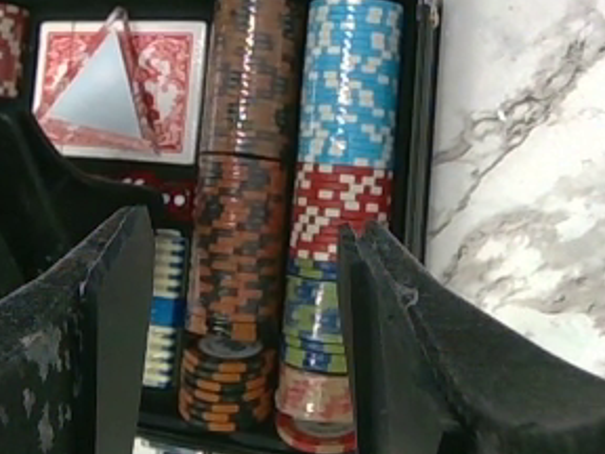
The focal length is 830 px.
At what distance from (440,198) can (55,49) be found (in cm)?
19.7

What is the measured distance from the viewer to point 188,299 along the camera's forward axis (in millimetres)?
355

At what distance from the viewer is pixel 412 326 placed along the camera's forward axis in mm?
96

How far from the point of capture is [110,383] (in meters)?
0.12

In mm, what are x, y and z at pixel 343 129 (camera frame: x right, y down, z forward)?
(16, -39, 321)

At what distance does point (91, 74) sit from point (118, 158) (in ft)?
0.14

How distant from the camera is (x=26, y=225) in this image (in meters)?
0.27

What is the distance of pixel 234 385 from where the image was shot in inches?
13.39

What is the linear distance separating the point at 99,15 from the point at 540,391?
1.153ft

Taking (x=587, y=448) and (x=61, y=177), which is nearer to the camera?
(x=587, y=448)

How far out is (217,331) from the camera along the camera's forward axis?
339mm

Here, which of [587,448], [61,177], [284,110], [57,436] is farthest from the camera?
[284,110]

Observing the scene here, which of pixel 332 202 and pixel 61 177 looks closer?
pixel 61 177

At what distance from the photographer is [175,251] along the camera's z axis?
1.205 feet

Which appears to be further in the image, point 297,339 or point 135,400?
point 297,339

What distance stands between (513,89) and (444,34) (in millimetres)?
39

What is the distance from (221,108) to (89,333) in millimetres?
242

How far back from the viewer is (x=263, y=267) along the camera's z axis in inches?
13.42

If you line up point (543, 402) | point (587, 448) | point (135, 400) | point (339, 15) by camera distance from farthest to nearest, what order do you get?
point (339, 15) > point (135, 400) > point (543, 402) > point (587, 448)

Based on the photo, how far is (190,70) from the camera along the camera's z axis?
0.37 meters

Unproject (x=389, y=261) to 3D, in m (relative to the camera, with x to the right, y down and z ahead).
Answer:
(0.013, 0.005, 0.121)

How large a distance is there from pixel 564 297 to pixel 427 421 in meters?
0.28

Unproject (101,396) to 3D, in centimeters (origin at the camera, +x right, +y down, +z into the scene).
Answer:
(-2.7, 2.3, 11.3)
